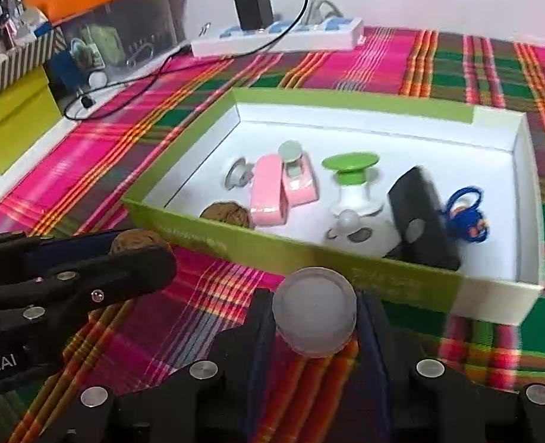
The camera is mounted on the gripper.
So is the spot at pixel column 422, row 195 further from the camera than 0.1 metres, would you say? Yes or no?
Yes
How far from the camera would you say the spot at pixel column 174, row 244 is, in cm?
23.1 centimetres
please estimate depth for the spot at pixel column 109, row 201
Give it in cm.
29.1 centimetres
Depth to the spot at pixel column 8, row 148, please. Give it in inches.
16.3 inches
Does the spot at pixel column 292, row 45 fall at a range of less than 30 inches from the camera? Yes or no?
Yes
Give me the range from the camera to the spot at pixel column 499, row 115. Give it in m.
0.209 metres
